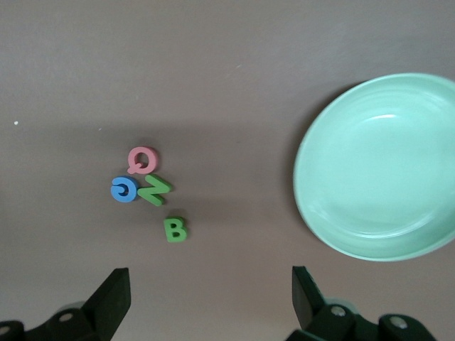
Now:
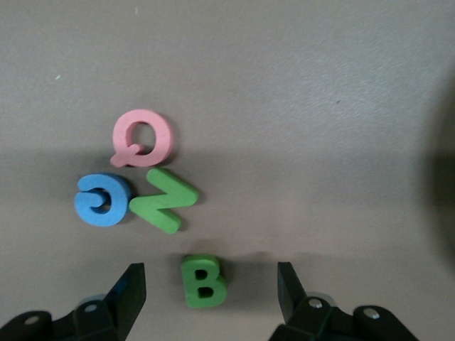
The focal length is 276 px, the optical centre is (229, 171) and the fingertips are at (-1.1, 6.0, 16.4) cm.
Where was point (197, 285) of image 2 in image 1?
[171, 230]
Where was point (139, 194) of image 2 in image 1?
[142, 186]
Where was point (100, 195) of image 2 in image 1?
[123, 187]
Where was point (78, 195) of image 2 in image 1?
[112, 187]
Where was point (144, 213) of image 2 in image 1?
[144, 196]
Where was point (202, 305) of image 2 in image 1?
[175, 240]
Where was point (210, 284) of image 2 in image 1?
[178, 230]
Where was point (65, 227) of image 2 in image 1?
[106, 202]
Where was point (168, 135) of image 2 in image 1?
[155, 159]
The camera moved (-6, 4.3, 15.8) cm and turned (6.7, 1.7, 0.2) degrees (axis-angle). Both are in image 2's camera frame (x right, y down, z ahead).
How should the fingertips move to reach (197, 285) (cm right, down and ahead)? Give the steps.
In image 1: (171, 230)
Lens distortion: small
Corrected for the turn = (171, 230) rotated by (-6.7, -1.7, -0.2) degrees = (161, 266)
Parallax in x = 161 - 197 = -36 px
Pixels from centre = 161 - 229 = -68 px
Depth = (focal length * move right - pixels from centre * move ahead) / parallax = (276 * (-6) - (-68) * 15.8) / (-36) = (-1656 - (-1074.4)) / (-36) = -581.6 / (-36) = 16.2 cm
Right of the camera = (x - centre x) * depth / focal length = (197 - 229) * 16.2 / 276 = -1.9 cm
Down from the camera = (y - centre y) * depth / focal length = (285 - 171) * 16.2 / 276 = 6.7 cm
From the fingertips = (right, down, depth) - fingertips = (-1.9, 6.7, 16.2) - (-1.1, 6.0, 16.4) = (-0.8, 0.7, -0.2) cm
Would closing now pinch that exact spot? yes
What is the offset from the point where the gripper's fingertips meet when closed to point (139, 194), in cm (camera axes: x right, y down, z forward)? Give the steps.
In image 1: (142, 186)
Lens distortion: small
Corrected for the turn = (142, 186) rotated by (-6.7, -1.7, -0.2) degrees = (132, 219)
Parallax in y = 219 - 194 = 25 px
Pixels from centre = 219 - 171 = 48 px
Depth = (focal length * move down - pixels from centre * move ahead) / parallax = (276 * 4.3 - 48 * 15.8) / 25 = (1186.8 - 758.4) / 25 = 428.4 / 25 = 17.1 cm
Right of the camera = (x - centre x) * depth / focal length = (139 - 229) * 17.1 / 276 = -5.6 cm
Down from the camera = (y - centre y) * depth / focal length = (194 - 171) * 17.1 / 276 = 1.4 cm
From the fingertips = (right, down, depth) - fingertips = (-5.6, 1.4, 17.1) - (-1.1, 6.0, 16.4) = (-4.5, -4.6, 0.7) cm
Would closing now pinch that exact spot? no
